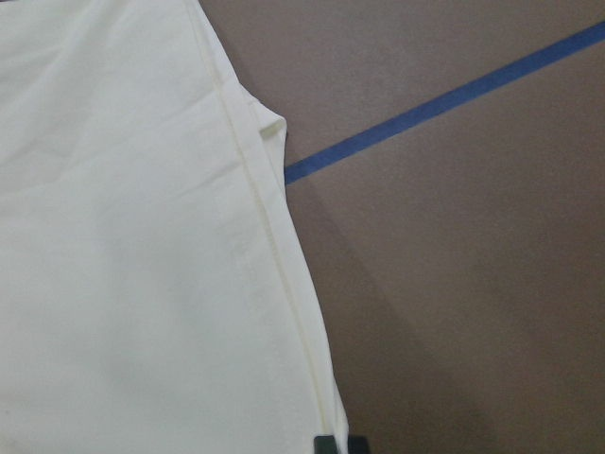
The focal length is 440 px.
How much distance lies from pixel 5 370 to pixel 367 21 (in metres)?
0.274

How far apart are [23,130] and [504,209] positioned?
0.956ft

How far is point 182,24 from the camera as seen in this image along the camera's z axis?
0.939 ft

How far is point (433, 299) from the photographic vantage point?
0.653ft

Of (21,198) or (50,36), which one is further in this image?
(50,36)

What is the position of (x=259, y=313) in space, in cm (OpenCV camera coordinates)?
(-2.1, 4.1, 20.4)

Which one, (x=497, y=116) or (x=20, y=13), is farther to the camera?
(x=20, y=13)

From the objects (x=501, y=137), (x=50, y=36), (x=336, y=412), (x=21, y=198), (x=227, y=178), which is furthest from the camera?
(x=50, y=36)

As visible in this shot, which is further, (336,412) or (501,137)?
(501,137)

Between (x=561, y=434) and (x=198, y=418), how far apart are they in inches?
5.99

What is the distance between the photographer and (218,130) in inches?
9.93

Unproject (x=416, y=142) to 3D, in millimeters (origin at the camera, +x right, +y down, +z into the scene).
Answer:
(58, -43, 227)

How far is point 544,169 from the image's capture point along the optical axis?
0.688 feet

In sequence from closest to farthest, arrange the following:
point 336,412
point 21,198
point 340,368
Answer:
point 336,412
point 340,368
point 21,198

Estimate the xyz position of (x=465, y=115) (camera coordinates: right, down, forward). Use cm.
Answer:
(8.4, -5.7, 22.6)

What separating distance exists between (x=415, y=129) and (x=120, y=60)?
0.196m

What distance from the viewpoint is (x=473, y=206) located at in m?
0.210

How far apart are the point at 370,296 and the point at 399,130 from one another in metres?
0.089

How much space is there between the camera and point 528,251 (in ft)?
0.651

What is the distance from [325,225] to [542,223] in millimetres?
101

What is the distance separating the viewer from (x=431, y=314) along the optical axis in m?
0.197

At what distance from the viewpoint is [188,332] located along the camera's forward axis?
21.2 cm

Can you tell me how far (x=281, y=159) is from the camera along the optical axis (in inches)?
9.36
